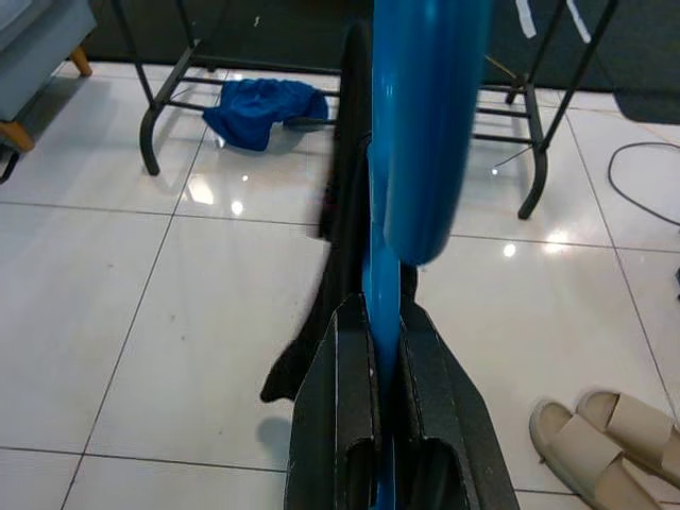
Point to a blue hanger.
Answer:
(420,138)

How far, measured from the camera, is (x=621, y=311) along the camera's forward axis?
38.12 inches

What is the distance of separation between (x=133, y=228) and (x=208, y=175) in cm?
24.0

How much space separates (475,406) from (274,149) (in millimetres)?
1204

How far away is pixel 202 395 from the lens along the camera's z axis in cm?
81.9

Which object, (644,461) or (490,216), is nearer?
(644,461)

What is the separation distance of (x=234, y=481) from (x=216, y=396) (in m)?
0.154

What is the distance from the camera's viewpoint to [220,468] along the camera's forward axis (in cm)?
75.0

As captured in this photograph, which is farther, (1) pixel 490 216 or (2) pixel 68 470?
(1) pixel 490 216

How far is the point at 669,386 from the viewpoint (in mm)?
862

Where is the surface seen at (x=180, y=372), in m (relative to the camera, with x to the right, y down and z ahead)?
(-0.317, 0.252, 0.843)

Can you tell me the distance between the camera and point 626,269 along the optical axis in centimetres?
102.6

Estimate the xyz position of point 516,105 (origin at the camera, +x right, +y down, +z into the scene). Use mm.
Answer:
(537, -423, 1310)

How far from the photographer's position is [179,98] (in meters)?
1.305

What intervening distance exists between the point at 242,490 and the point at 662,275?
1.038 m

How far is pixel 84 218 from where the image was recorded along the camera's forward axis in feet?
3.404

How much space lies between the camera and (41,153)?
1152mm
